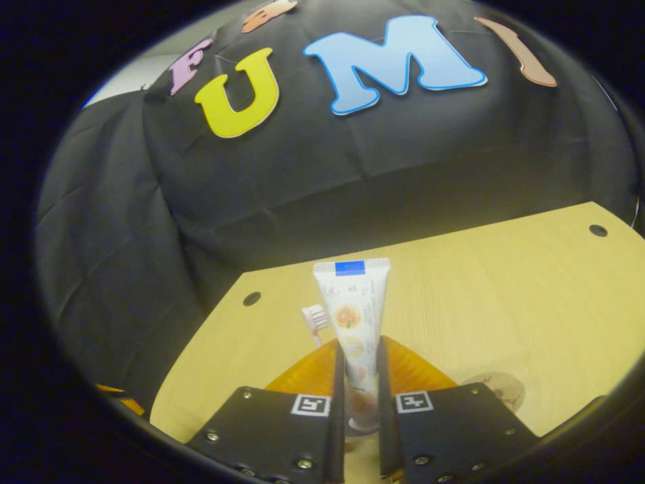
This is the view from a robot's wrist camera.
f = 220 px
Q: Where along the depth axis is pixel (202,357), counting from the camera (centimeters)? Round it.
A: Approximately 37cm.
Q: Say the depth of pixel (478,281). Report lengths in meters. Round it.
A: Pixel (478,281) sits about 0.29m away.
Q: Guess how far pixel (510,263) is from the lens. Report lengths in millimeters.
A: That's 277mm.
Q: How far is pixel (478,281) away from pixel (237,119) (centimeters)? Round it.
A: Somewhere around 70cm.
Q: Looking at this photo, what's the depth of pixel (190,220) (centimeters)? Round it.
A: It's about 73cm away.
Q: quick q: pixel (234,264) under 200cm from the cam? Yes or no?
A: Yes.
